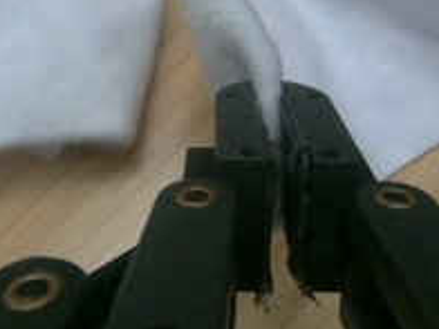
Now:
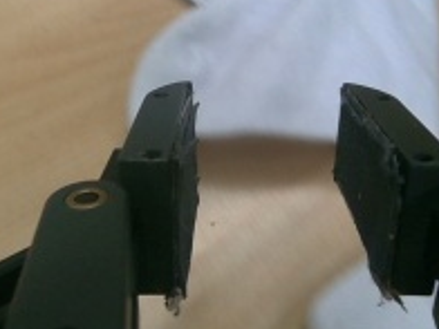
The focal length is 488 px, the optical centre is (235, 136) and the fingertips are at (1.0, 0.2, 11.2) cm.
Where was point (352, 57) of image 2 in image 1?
[21, 48]
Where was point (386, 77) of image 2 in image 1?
[61, 64]
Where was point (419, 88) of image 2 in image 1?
[100, 70]
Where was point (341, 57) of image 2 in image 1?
[6, 50]
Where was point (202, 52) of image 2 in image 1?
out of view
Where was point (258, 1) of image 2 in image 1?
out of view
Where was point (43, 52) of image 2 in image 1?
out of view
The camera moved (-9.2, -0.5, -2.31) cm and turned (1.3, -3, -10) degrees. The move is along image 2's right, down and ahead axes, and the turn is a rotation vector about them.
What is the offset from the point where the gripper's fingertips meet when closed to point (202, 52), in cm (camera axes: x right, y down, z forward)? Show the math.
Same point in image 1: out of view, so can't triangulate
Depth ≈ 18.4 cm
Right of the camera = (x − centre x) × depth ÷ focal length = (202 − 235) × 18.4 ÷ 488 = -1.2 cm
Down from the camera = (y − centre y) × depth ÷ focal length = (52 − 136) × 18.4 ÷ 488 = -3.2 cm
Offset = (right, down, depth) − fingertips = (-1.2, -3.2, 18.4) − (1.0, 0.2, 11.2) = (-2.2, -3.4, 7.2) cm
Between the fingers? no
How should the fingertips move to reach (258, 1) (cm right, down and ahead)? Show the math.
Same point in image 1: out of view, so can't triangulate
Depth ≈ 19.7 cm
Right of the camera = (x − centre x) × depth ÷ focal length = (258 − 235) × 19.7 ÷ 488 = 0.9 cm
Down from the camera = (y − centre y) × depth ÷ focal length = (1 − 136) × 19.7 ÷ 488 = -5.4 cm
Offset = (right, down, depth) − fingertips = (0.9, -5.4, 19.7) − (1.0, 0.2, 11.2) = (-0.1, -5.6, 8.5) cm
Between the fingers? no
